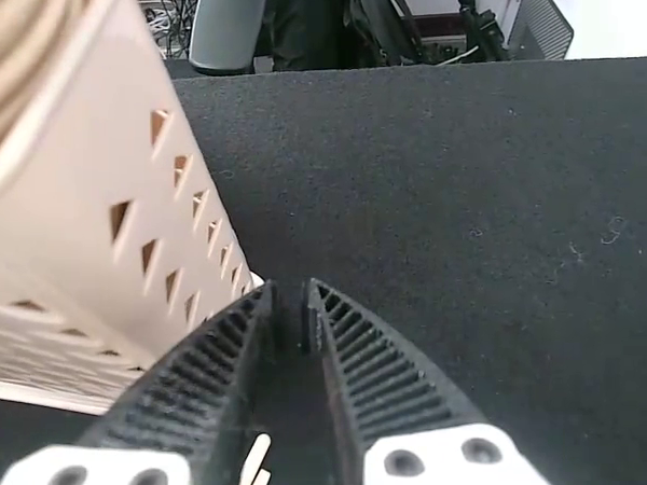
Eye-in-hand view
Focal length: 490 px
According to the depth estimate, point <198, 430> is 0.084m from the camera.
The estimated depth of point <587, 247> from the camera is 0.246m.
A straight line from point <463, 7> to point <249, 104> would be 1.567m long.
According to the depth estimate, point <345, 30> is 1.066m from the camera.
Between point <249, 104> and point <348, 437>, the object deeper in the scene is point <249, 104>.
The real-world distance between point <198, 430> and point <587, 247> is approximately 0.224m.
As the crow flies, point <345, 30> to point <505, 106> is 0.845m.
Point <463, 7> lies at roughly 1.638m from the camera.
